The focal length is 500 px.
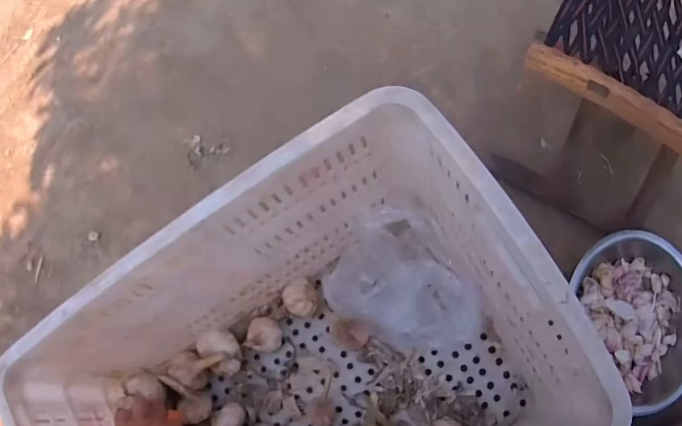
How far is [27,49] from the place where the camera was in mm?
1068

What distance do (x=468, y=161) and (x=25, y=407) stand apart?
0.515m

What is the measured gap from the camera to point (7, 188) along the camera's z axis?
916mm

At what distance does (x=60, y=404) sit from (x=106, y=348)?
9.6 centimetres

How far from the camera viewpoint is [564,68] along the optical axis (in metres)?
0.440

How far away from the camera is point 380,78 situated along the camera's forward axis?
2.601 feet

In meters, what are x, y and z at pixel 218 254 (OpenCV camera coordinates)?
(-0.124, 0.041, 0.493)

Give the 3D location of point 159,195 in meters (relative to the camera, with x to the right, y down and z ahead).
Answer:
(-0.308, -0.036, 0.810)

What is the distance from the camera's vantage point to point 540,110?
2.457 ft

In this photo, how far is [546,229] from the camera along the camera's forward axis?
0.696 meters

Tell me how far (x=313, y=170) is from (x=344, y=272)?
0.186 m

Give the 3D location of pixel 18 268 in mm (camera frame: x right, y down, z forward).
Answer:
(-647, 94, 847)

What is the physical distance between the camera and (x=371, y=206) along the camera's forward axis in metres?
0.610

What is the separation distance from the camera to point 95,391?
0.573 meters

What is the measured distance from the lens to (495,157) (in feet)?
2.312

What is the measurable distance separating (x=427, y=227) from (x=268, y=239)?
0.191 metres
